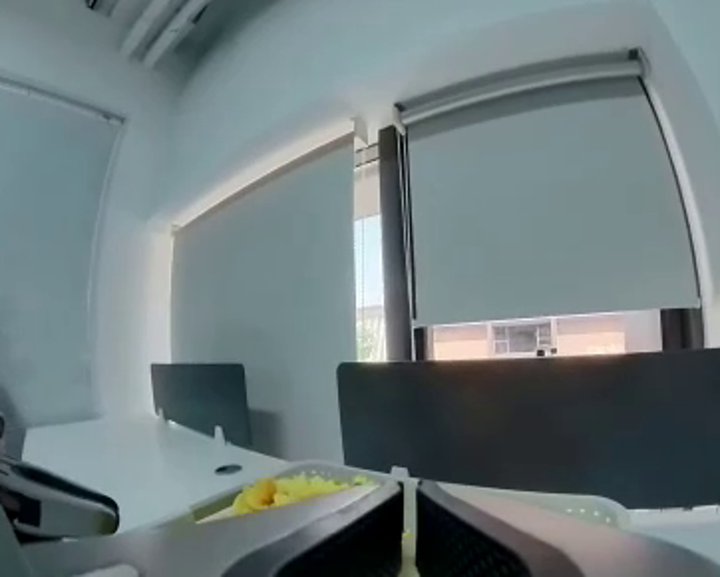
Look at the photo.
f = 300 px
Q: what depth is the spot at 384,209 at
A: 918 mm.
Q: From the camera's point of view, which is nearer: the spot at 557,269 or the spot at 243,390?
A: The spot at 557,269.
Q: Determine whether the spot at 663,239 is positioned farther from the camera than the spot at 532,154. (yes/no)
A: No.
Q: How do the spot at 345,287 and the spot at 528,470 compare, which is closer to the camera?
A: The spot at 528,470.
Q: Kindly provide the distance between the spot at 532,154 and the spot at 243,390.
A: 972 mm.
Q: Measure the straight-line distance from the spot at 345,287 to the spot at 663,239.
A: 802 mm.
